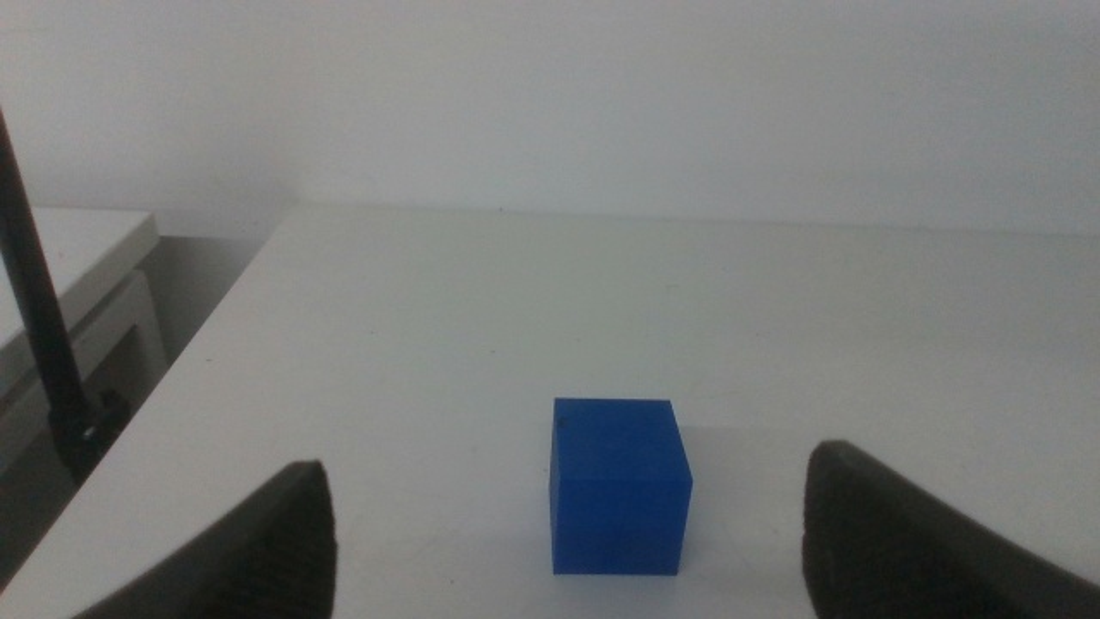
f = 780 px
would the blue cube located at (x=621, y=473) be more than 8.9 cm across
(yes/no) no
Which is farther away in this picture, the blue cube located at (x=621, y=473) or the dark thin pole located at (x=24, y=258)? The dark thin pole, it's more distant.
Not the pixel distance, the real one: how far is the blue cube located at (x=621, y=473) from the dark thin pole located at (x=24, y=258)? Somewhere around 34.6 cm.
